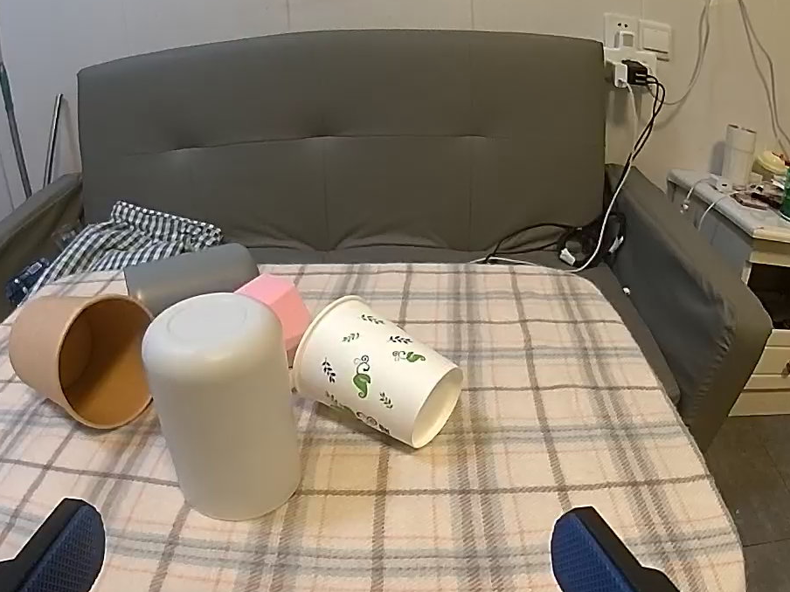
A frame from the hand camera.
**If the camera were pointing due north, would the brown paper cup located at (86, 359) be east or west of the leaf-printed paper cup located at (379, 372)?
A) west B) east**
A

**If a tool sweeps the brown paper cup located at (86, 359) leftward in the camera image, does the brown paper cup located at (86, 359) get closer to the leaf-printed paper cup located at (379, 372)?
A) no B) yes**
A

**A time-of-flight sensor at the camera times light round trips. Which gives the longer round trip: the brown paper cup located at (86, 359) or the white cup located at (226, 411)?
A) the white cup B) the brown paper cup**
B

